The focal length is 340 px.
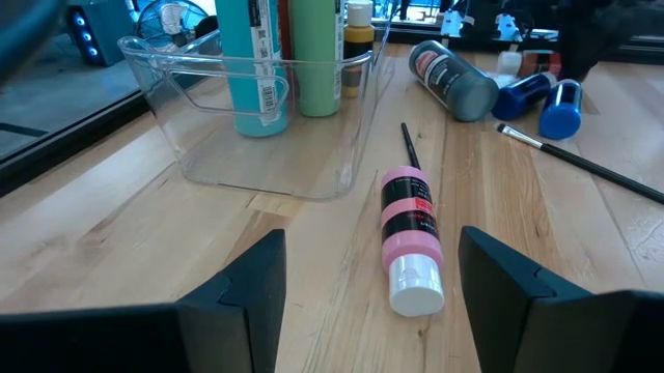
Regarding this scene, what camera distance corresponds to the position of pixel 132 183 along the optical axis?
0.908 ft

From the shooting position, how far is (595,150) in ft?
1.02

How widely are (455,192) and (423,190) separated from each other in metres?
0.06

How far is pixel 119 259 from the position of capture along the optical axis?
214mm

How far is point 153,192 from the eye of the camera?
26.9cm

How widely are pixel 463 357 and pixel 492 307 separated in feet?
0.34

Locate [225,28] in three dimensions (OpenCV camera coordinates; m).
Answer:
(-0.088, -0.131, 0.271)

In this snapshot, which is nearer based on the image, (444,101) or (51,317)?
(51,317)

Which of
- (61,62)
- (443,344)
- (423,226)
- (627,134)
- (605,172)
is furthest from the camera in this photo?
(61,62)

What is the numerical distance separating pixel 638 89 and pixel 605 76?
1.97 inches

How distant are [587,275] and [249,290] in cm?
21.8

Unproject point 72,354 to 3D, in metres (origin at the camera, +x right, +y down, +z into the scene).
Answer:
(-0.030, 0.019, 0.038)

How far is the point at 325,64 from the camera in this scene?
187 millimetres

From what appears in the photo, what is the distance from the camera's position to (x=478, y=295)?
0.09 metres

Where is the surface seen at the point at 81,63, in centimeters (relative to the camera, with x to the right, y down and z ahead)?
(-234.8, -117.3, 308.5)

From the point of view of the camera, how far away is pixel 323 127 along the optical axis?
0.23 meters

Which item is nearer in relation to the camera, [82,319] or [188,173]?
[82,319]

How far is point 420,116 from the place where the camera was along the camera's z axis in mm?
367

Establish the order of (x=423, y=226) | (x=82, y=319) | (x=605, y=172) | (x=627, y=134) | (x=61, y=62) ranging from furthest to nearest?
(x=61, y=62) → (x=627, y=134) → (x=605, y=172) → (x=423, y=226) → (x=82, y=319)

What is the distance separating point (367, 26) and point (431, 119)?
12.2 centimetres

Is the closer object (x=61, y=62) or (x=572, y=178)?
(x=572, y=178)

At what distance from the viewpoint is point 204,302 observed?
64 millimetres

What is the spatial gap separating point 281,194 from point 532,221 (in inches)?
7.30
